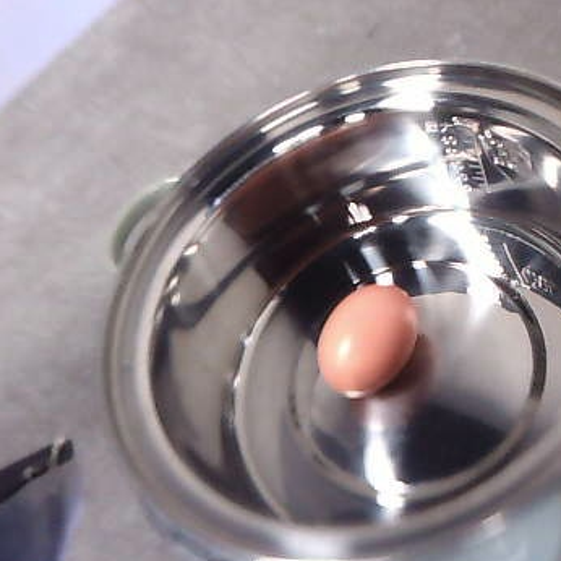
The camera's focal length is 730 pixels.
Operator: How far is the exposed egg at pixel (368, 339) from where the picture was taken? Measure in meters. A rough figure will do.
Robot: About 0.33 m from the camera.
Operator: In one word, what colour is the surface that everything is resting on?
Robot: Grey
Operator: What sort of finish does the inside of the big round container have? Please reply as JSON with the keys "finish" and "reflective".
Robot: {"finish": "smooth, polished metal", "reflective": true}
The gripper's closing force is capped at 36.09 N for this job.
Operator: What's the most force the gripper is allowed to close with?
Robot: 36.09 N
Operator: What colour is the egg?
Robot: Pinkish brown
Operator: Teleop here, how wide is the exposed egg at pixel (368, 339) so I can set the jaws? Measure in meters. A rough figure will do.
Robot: Looks like 0.04 m.
